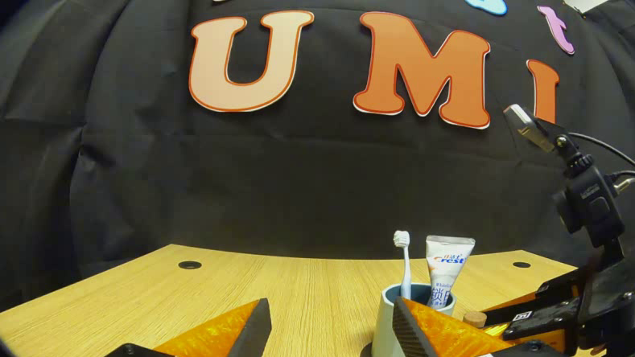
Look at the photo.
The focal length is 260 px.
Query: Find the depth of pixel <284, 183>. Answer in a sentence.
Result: I'd say 59.1 centimeters.
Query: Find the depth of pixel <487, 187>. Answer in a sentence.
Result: I'd say 58.6 centimeters.
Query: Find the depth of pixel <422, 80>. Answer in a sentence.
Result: I'd say 53.6 centimeters.
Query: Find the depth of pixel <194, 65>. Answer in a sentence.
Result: I'd say 55.0 centimeters.
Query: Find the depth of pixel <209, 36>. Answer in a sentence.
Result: I'd say 53.8 centimeters.
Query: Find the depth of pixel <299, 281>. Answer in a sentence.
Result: I'd say 52.1 centimeters.
